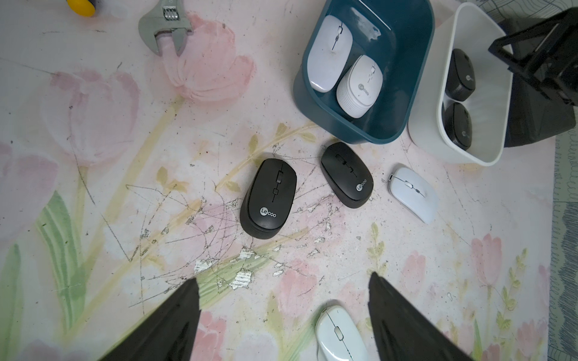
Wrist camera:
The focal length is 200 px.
The sideways and vertical offset from the gripper's axis to the teal storage box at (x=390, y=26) is one hundred eighty-three millimetres right and one hundred forty-five millimetres up.
Relative to the gripper, the glossy white mouse at (x=410, y=188) is on the right.
The gripper's remaining advance to be level with the glossy white mouse at (x=410, y=188) is two hundred twenty-three millimetres.
